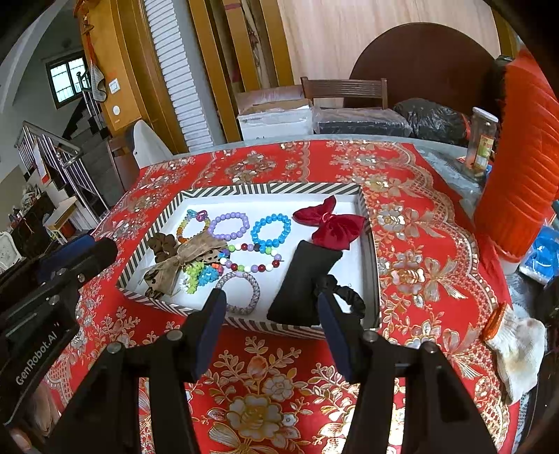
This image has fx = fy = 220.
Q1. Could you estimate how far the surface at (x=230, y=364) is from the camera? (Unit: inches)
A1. Looks like 7.4 in.

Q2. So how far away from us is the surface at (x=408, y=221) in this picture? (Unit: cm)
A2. I'd estimate 28.0 cm.

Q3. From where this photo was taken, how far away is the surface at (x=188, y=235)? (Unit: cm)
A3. Depth: 34.1 cm.

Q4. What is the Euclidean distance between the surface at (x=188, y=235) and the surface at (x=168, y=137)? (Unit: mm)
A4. About 1071 mm.

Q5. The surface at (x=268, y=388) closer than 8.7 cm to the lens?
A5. No.

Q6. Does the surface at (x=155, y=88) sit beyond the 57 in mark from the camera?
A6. No.

